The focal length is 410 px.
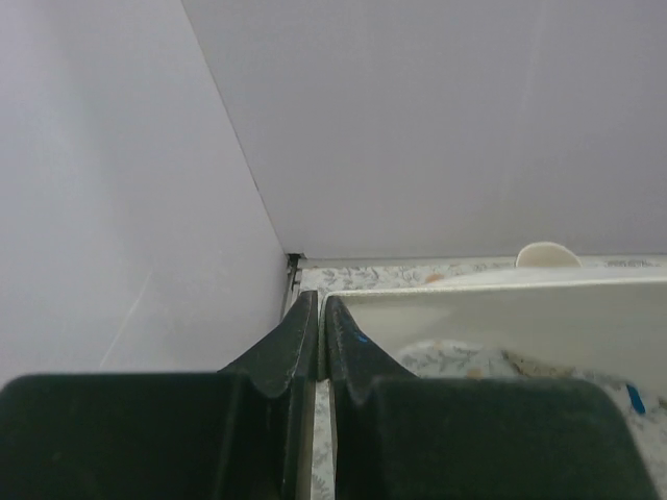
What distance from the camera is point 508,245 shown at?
0.692 metres

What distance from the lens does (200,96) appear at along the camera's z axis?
47.6 cm

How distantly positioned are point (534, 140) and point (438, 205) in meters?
0.164

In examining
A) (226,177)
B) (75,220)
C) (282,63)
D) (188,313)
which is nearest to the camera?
(75,220)

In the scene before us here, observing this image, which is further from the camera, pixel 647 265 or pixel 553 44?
pixel 647 265

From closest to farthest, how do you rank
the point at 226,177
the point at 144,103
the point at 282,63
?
the point at 144,103
the point at 282,63
the point at 226,177

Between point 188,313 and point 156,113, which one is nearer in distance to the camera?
point 156,113

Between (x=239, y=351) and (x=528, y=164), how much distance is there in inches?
18.70

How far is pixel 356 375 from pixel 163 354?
361 mm

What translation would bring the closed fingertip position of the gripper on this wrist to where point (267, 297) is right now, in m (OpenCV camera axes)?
(-0.094, 0.054, 0.526)

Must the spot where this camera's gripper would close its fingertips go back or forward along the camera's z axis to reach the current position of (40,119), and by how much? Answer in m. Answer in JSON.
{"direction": "forward", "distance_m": 0.120}

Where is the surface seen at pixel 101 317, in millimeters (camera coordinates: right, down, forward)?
(-174, 49, 315)

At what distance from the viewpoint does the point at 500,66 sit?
0.463 meters

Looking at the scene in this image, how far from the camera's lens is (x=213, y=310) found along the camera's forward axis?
49.2 centimetres

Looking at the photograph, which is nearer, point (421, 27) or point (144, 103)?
point (144, 103)

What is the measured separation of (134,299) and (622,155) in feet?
1.998

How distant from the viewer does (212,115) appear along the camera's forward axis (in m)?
0.502

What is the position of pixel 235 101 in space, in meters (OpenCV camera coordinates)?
(-0.118, -0.198, 0.531)

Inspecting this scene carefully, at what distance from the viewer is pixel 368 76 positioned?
48.9 centimetres

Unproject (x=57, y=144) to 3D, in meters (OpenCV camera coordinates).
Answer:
(-0.186, -0.076, 0.281)

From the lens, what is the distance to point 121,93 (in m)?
0.345

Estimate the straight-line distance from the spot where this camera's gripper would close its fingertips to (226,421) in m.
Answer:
0.109

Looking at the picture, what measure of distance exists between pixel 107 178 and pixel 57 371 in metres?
0.150

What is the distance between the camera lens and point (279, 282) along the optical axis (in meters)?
0.741

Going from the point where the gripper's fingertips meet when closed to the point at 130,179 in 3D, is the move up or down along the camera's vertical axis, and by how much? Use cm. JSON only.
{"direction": "up", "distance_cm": 8.2}

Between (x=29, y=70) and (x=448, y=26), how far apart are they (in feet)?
1.280

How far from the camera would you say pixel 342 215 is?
681 millimetres
